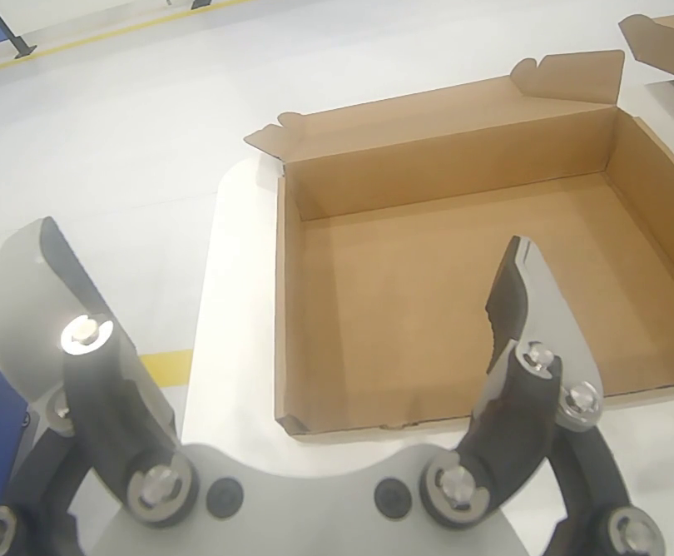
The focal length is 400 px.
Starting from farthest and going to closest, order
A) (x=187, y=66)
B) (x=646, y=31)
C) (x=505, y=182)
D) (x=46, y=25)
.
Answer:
1. (x=46, y=25)
2. (x=187, y=66)
3. (x=646, y=31)
4. (x=505, y=182)

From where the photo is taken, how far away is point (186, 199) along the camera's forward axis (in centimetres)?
155.9

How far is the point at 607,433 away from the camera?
0.282m

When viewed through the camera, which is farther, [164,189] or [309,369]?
[164,189]

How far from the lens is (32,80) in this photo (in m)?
2.432

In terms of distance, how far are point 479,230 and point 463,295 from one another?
71 mm

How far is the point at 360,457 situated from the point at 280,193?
0.216 meters

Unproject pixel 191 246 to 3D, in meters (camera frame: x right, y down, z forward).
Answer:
(-0.532, -0.112, 1.431)

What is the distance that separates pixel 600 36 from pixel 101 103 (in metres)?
2.560

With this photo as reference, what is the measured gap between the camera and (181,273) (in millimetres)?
1378

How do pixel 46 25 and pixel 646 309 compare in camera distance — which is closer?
pixel 646 309

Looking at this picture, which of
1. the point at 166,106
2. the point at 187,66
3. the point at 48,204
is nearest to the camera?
the point at 48,204

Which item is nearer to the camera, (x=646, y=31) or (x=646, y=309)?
(x=646, y=309)

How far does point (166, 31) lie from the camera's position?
2.435 m

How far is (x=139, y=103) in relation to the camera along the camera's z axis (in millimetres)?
2003

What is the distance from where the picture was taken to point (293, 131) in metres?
0.529

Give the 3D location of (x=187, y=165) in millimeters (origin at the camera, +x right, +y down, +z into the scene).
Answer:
(-656, -491, 1666)

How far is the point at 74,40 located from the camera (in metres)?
2.652

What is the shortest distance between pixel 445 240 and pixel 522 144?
0.383 feet

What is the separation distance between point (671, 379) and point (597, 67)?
29.2 cm

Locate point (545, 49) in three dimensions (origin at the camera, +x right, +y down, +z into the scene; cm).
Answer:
(92.5, -99.6, 165.1)

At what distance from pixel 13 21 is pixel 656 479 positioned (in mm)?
4089

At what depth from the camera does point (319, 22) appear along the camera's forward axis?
2.109 meters
